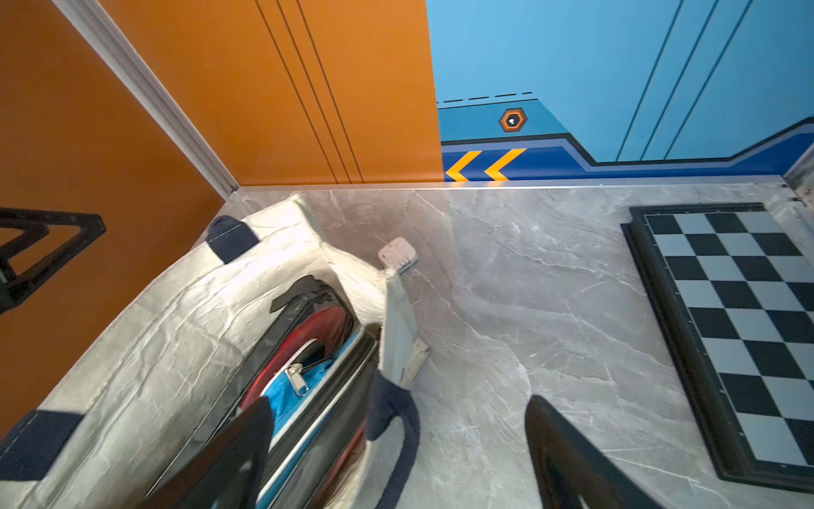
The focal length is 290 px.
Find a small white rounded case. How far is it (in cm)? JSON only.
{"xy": [397, 255], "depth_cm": 52.4}
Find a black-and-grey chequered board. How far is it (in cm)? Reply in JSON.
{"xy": [726, 318], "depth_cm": 33.0}
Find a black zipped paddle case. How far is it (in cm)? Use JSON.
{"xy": [338, 396], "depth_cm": 24.7}
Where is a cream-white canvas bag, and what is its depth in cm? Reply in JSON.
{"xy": [146, 318], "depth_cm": 25.1}
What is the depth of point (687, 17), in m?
0.376
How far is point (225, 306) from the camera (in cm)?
30.7
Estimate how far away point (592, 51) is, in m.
0.426
